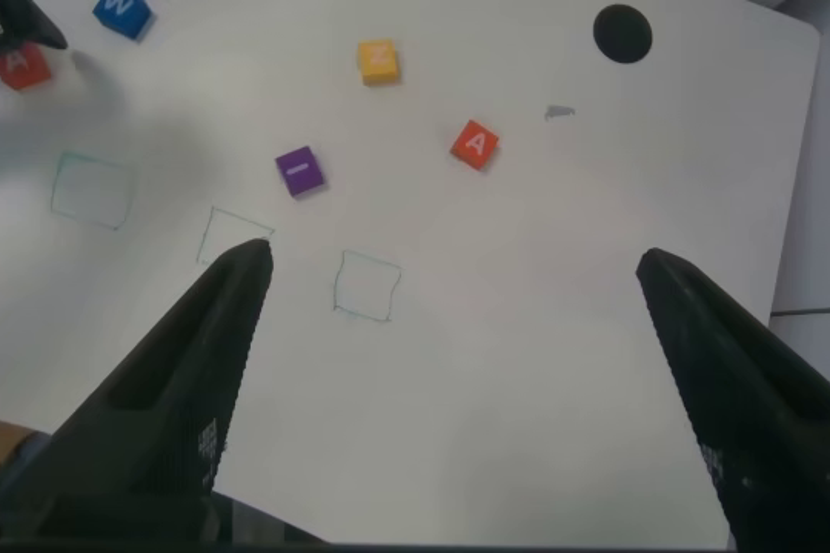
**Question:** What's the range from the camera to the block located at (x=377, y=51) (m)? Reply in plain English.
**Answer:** The block located at (x=377, y=51) is at a depth of 0.415 m.

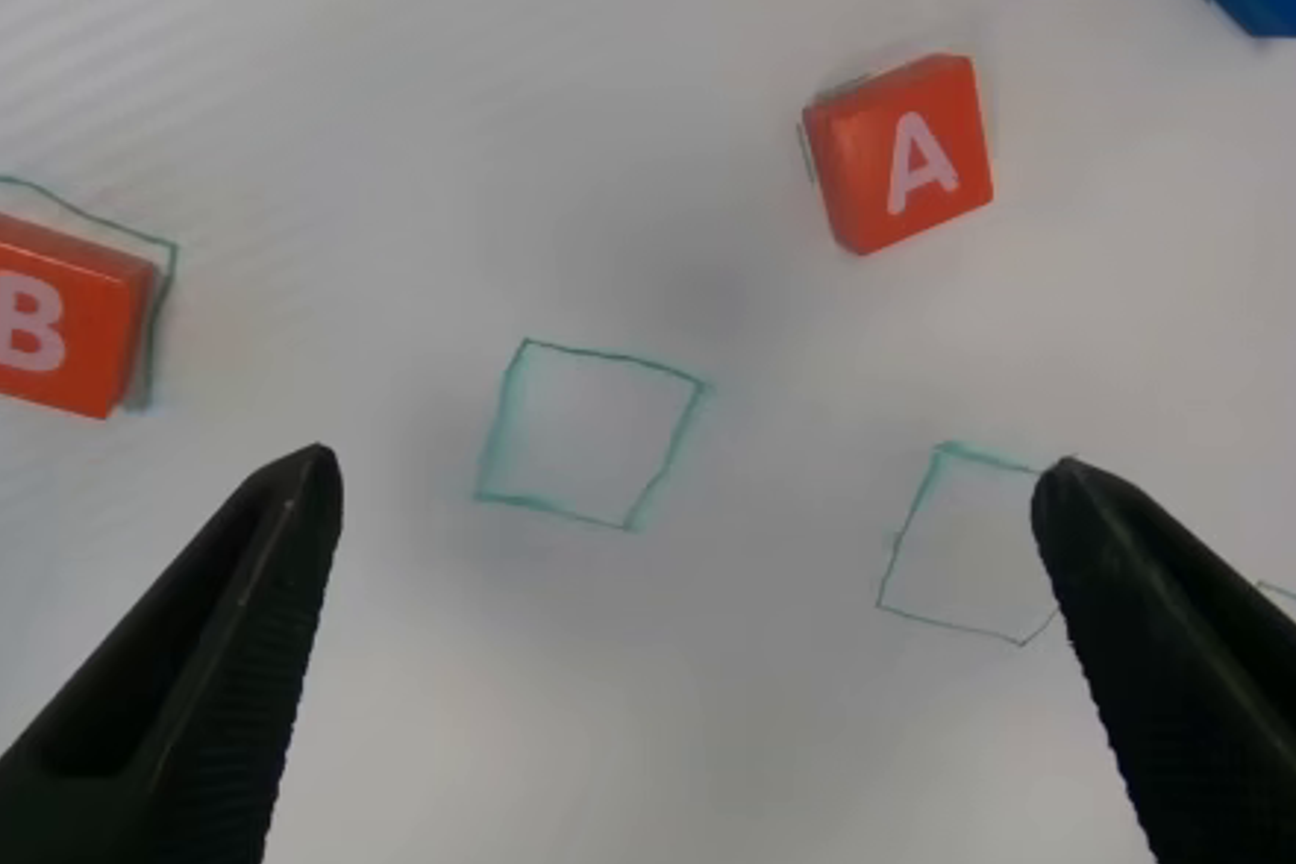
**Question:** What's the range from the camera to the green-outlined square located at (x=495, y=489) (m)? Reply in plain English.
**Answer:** The green-outlined square located at (x=495, y=489) is at a depth of 0.219 m.

